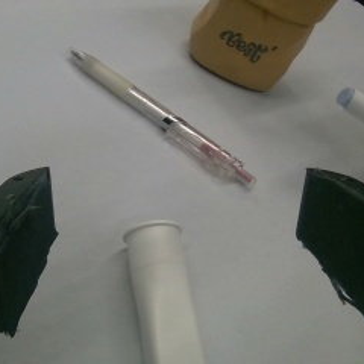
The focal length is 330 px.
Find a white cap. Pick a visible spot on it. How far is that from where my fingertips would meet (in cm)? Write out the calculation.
Where the fingertips would meet: at (172, 188), depth ~ 11.2 cm
White cap: at (163, 291), depth ~ 12.6 cm
Ahead = object depth - fingertip depth = 12.6 - 11.2 = 1.4 cm
Right of the fingertips ~ -0.2 cm
Down from the fingertips ~ 4.0 cm
Straight-line distance = sqrt(ahead**2 + right**2 + down**2) = sqrt(1.4**2 + (-0.2)**2 + 4.0**2) = 4.2 cm
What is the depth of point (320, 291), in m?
0.170
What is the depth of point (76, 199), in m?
0.166
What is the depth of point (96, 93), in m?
0.215
